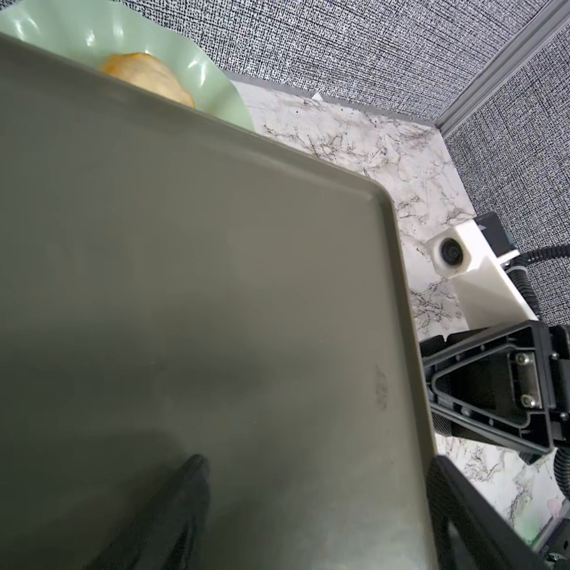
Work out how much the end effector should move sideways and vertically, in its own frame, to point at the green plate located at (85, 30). 214 millimeters to the left, 157 millimeters up
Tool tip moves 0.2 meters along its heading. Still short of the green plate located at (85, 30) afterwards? yes
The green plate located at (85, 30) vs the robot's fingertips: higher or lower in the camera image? higher
